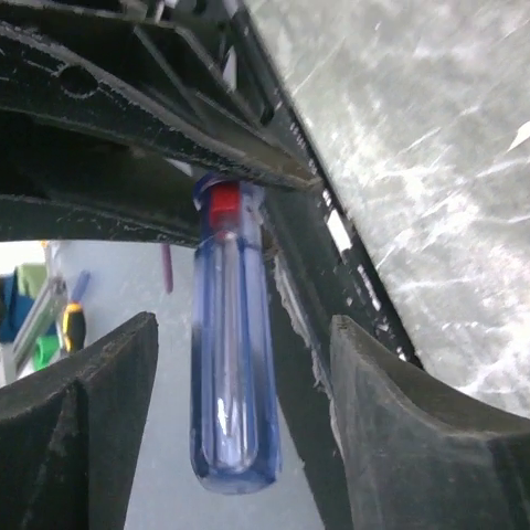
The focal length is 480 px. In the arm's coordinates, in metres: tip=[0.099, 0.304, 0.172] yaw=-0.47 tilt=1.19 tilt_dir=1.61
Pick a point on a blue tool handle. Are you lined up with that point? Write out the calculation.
Blue tool handle: pixel (234, 409)
Spot straight below the gripper: (487, 312)
Error right in the picture ≈ 0.032 m (as if seen from straight overhead; perspective puts the point's pixel left of the landing spot)
Error up in the picture ≈ -0.016 m
Picture right, in the arm's axes = (cos(yaw), sin(yaw)) = (cos(-0.47), sin(-0.47)) = (0.892, -0.453)
Picture up, in the arm's axes = (-sin(yaw), cos(yaw)) = (0.453, 0.892)
Move = error right × picture right + error up × picture up = 0.032 × (0.892, -0.453) + (-0.016) × (0.453, 0.892) = (0.021, -0.029) m
Goal = tip + move = (0.099, 0.304) + (0.021, -0.029) = (0.120, 0.275) m
Distance to move = √(0.021² + (-0.029)²) = 0.036 m
Lined up (within 0.02 m)? 0.036 ≥ 0.02, so no
